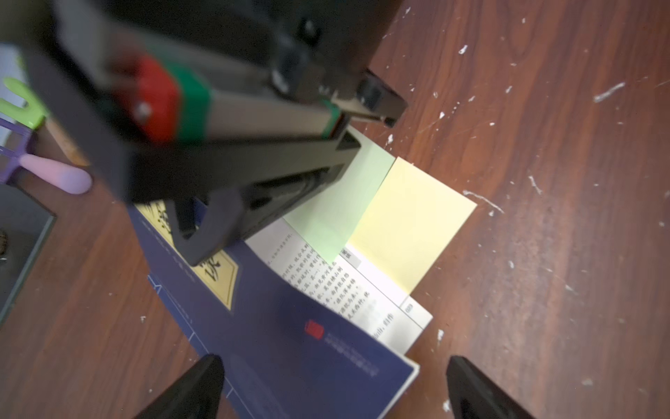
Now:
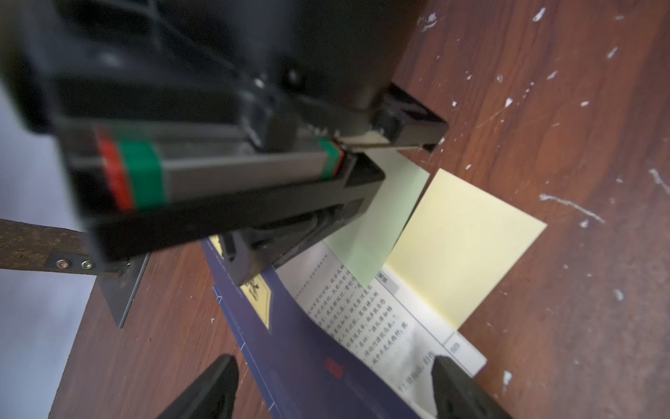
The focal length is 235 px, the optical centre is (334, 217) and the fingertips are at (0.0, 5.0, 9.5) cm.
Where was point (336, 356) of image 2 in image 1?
[318, 317]
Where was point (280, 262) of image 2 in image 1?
[249, 234]
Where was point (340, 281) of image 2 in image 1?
[305, 259]
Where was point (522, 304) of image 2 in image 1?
[451, 275]
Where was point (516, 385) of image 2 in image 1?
[447, 339]
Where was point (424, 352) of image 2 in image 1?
[384, 315]
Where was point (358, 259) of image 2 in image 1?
[323, 238]
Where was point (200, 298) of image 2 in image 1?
[124, 293]
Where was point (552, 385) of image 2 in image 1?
[471, 335]
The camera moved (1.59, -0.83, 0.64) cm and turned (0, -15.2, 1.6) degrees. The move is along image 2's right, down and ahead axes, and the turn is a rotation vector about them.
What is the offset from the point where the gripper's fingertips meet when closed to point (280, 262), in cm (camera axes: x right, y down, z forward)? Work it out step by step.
Same point in image 1: (249, 234)
Lens distortion: small
Corrected for the turn = (249, 234) rotated by (0, 15.2, -1.6) degrees = (315, 234)
Shift in x = 315 − 280 = 35 px
Pixels from centre = 315 − 334 = -19 px
Depth = (focal length × move right − pixels from centre × move ahead) ÷ shift = (235 × 1.59 − (-19) × 0.64) ÷ 35 = (373.65 − (-12.16)) ÷ 35 = 385.81 ÷ 35 = 11.0 cm
Right of the camera = (x − centre x) × depth ÷ focal length = (280 − 334) × 11.0 ÷ 235 = -2.5 cm
Down from the camera = (y − centre y) × depth ÷ focal length = (262 − 217) × 11.0 ÷ 235 = 2.1 cm
From the fingertips = (right, down, depth) − fingertips = (-2.5, 2.1, 11.0) − (0.0, 5.0, 9.5) = (-2.5, -2.9, 1.5) cm
Between the fingers? no
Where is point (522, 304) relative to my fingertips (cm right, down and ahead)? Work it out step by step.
Same point in image 1: (451, 275)
Lens distortion: small
Corrected for the turn = (451, 275) rotated by (0, 15.2, -1.6) degrees = (545, 282)
Shift in x = 545 − 522 = 23 px
Pixels from centre = 545 − 334 = 211 px
Depth = (focal length × move right − pixels from centre × move ahead) ÷ shift = (235 × 1.59 − 211 × 0.64) ÷ 23 = (373.65 − 135.04) ÷ 23 = 238.61 ÷ 23 = 10.4 cm
Right of the camera ≈ 8.3 cm
Down from the camera ≈ 3.6 cm
From the fingertips = (right, down, depth) − fingertips = (8.3, 3.6, 10.4) − (0.0, 5.0, 9.5) = (8.3, -1.4, 0.9) cm
Between the fingers? no
